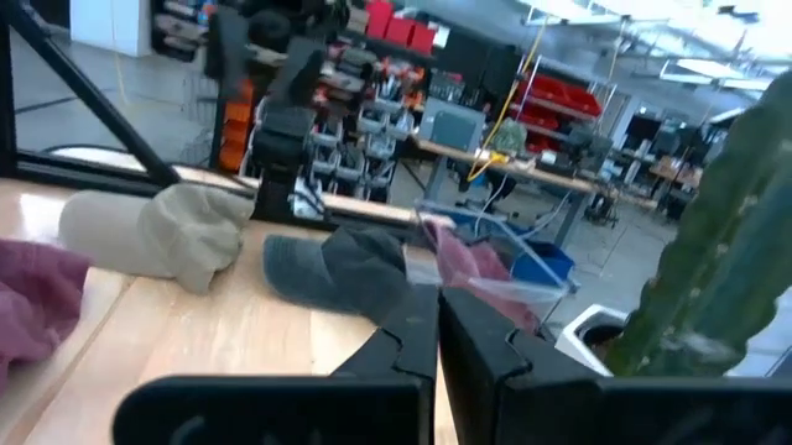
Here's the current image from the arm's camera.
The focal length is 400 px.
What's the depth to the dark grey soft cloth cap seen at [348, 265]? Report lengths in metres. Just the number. 0.482
